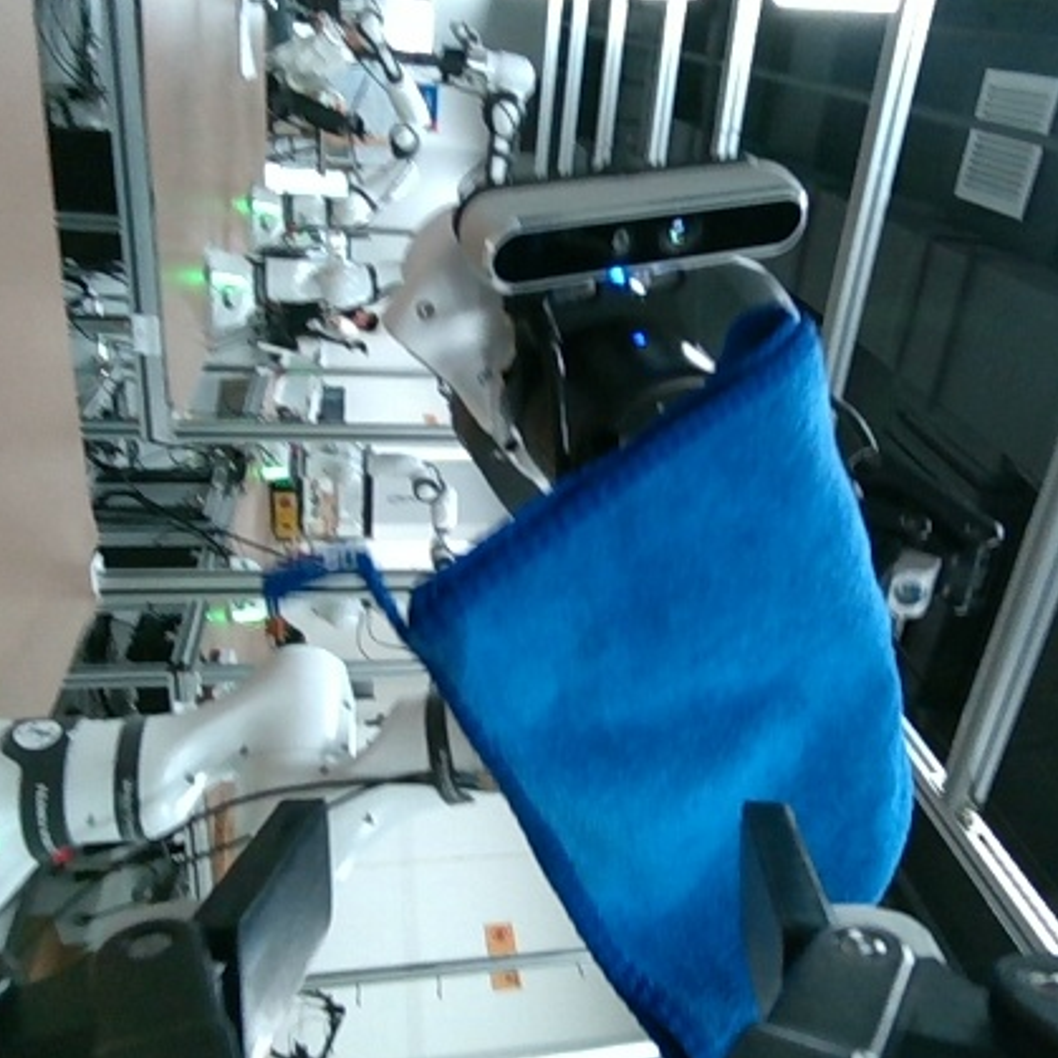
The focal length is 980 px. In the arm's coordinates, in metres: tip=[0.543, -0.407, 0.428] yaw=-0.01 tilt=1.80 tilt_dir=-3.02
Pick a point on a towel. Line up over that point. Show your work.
Towel: pixel (662, 675)
Spot straight below the gripper: left of the image
Gap right in the image ≈ -0.057 m, ignoring height (the point only appears right of the landing spot because of the viewpoint)
Gap up in the image ≈ -0.025 m
Image right, in the arm's axes = (cos(yaw), sin(yaw)) = (cos(-0.01), sin(-0.01)) = (1.000, -0.010)
Image up, in the arm's axes = (-sin(yaw), cos(yaw)) = (0.010, 1.000)
Move = gap right × image right + gap up × image up = -0.057 × (1.000, -0.010) + (-0.025) × (0.010, 1.000) = (-0.057, -0.024) m
New position = tip + move = (0.543, -0.407) + (-0.057, -0.024) = (0.486, -0.431) m
Length of the move = √((-0.057)² + (-0.024)²) = 0.062 m
Already lined up (within 0.02 m)? 0.062 ≥ 0.02, so no
